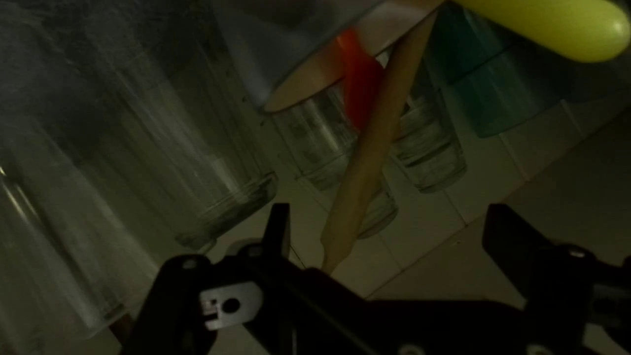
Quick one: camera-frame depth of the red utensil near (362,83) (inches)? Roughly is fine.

7in or so.

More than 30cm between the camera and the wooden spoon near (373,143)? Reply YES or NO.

NO.

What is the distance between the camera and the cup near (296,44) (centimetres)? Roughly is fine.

Roughly 10cm from the viewpoint.

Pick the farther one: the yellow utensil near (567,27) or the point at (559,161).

The more distant is the point at (559,161).

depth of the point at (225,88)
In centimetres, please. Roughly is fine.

Looks like 24cm.

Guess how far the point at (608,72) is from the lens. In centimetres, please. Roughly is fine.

It's roughly 24cm from the lens.

